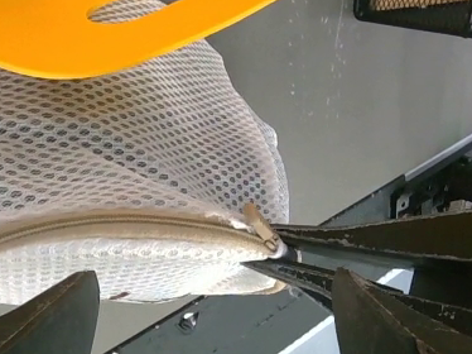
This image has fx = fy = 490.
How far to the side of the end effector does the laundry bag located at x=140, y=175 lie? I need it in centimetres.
2.8 centimeters left.
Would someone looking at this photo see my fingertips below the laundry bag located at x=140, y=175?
Yes.
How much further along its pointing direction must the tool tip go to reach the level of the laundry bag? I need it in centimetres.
That'd be 5.4 centimeters.
